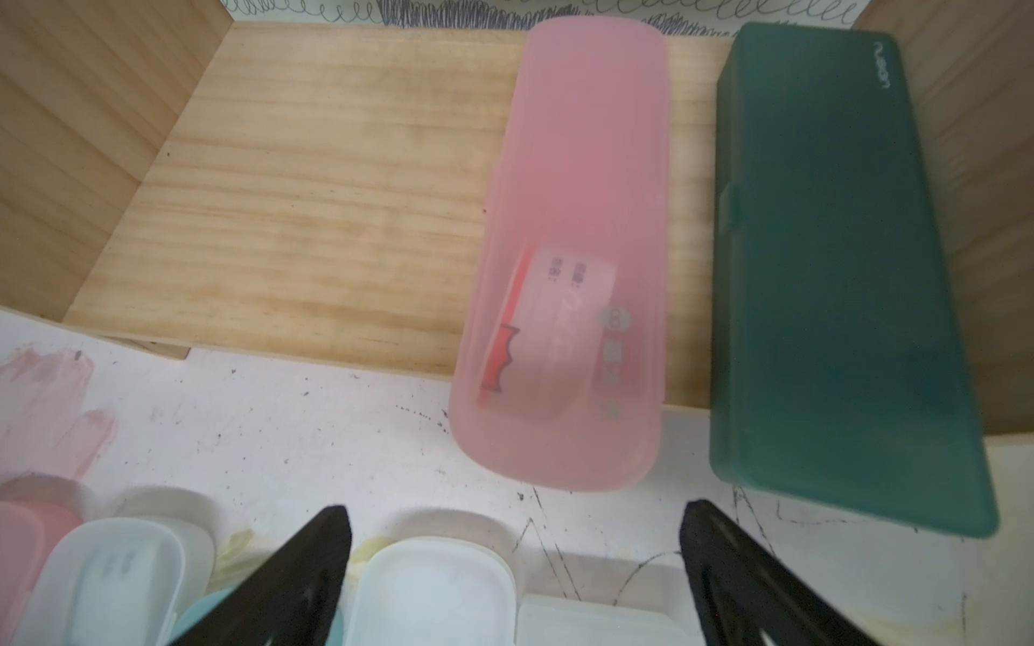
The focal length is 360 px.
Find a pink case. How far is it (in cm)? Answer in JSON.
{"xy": [571, 252], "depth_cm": 14.4}
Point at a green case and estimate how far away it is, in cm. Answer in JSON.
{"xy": [828, 268], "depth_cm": 13.0}
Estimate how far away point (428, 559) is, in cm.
18.4
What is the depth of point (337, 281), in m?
0.167
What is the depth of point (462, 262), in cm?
16.6
